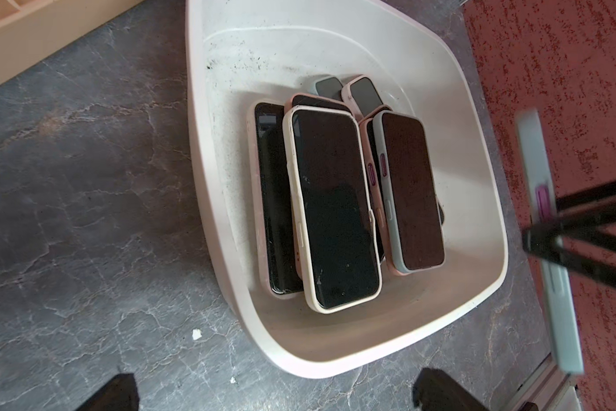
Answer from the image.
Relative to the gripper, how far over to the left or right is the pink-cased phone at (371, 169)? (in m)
0.090 to the right
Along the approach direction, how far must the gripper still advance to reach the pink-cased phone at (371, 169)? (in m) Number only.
0.215
